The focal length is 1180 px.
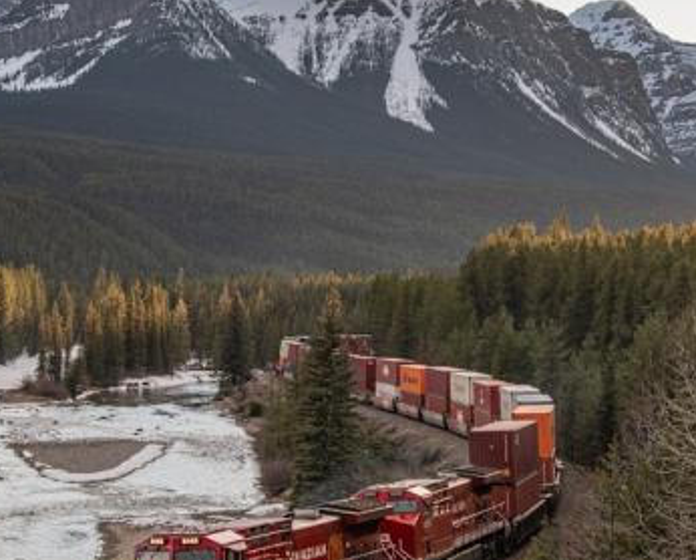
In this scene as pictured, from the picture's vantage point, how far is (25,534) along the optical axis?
2302 inches

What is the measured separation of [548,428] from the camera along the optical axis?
2173 inches

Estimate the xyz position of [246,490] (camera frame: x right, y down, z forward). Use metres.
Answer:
(-6.39, 13.24, 73.92)

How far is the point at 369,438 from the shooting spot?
73412 mm

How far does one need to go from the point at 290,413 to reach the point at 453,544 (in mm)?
37971

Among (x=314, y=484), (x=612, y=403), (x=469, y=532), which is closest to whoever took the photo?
(x=469, y=532)

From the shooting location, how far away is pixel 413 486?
40.8 m

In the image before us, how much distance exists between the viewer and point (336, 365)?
62856 mm

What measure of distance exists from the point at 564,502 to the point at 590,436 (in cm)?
1880

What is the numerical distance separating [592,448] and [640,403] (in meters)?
26.9

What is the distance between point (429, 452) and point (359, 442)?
316 inches

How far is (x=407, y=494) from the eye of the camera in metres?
38.8

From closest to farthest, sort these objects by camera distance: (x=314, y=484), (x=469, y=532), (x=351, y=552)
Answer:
(x=351, y=552) < (x=469, y=532) < (x=314, y=484)

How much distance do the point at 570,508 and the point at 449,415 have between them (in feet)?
77.3

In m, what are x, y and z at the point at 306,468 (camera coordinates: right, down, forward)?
(-2.17, 9.89, 61.83)

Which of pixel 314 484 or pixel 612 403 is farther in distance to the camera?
pixel 612 403

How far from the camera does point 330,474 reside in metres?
61.2

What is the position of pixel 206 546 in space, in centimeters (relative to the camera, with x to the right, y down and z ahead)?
(-369, 693, 3045)

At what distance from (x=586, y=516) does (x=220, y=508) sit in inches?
972

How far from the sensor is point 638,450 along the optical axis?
100ft

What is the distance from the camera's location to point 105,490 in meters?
73.6

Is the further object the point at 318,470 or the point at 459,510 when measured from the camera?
the point at 318,470

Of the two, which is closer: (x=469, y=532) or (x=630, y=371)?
(x=469, y=532)
